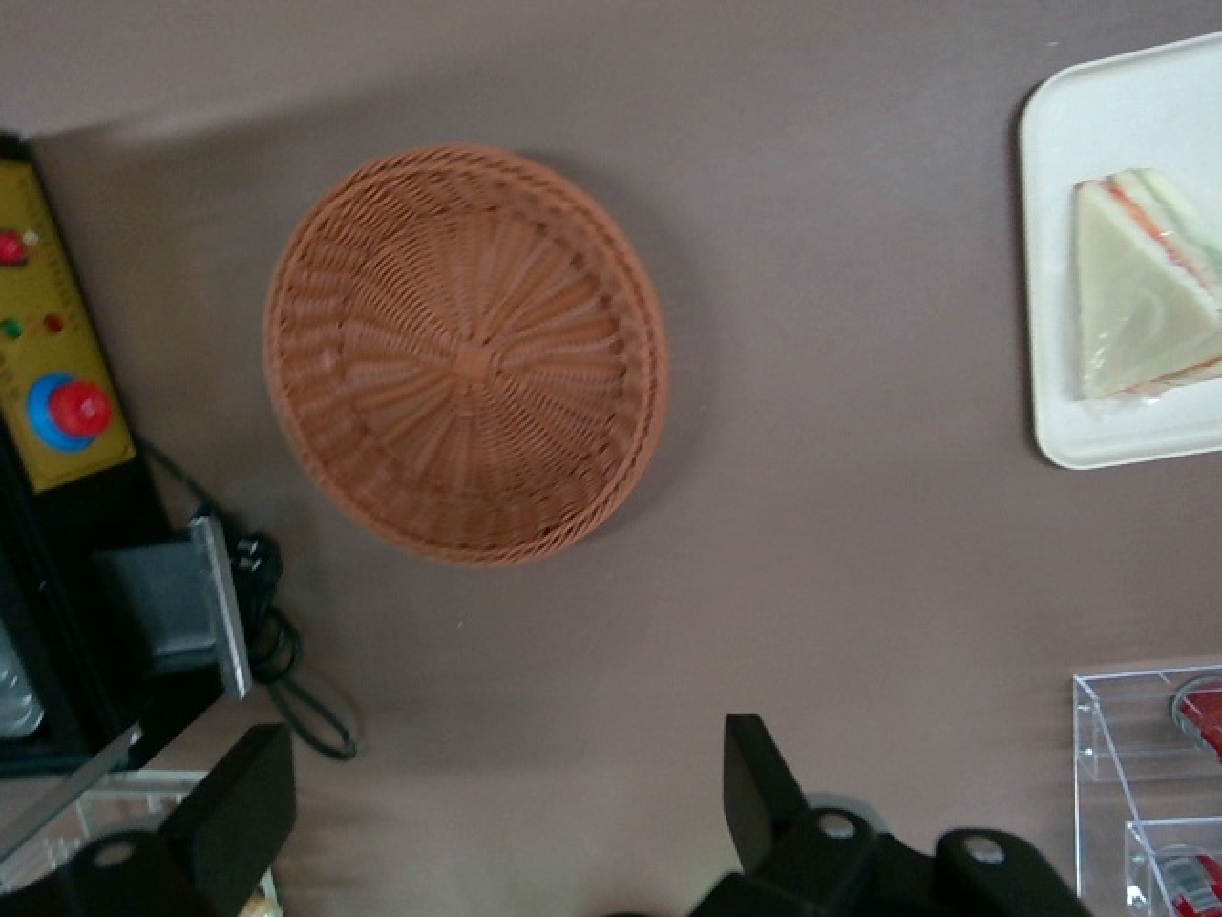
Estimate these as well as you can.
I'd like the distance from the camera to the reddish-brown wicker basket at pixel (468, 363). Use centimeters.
55.5 cm
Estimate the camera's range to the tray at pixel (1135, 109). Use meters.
0.465 m
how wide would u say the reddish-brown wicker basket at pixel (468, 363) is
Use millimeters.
288 mm
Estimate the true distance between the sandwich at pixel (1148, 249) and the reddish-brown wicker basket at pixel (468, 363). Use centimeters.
47.0 cm
